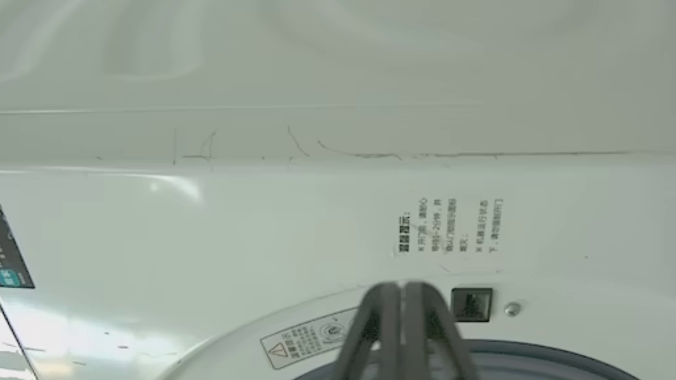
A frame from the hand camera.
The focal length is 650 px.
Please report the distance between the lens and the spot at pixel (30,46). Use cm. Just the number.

42.7

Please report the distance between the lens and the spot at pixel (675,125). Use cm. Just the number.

29.3

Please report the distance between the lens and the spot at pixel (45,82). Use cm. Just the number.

37.4

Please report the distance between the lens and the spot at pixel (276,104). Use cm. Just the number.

33.3

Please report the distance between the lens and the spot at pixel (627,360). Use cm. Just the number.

35.9

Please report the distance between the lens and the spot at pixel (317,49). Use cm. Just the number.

40.4

